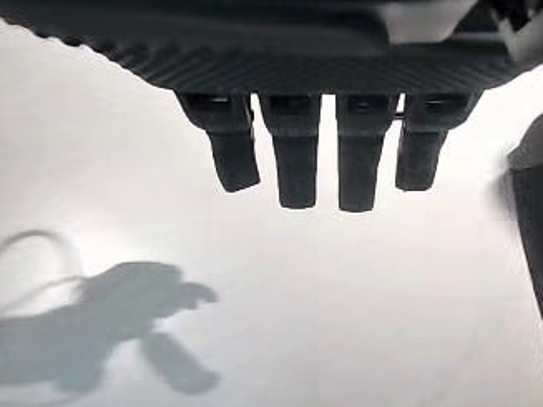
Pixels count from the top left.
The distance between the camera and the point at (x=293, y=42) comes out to 7 centimetres.
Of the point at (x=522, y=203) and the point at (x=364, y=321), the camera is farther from the point at (x=364, y=321).
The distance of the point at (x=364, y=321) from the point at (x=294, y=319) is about 9 centimetres.
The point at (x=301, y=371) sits 59 centimetres from the camera.
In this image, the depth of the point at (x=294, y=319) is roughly 60 centimetres.
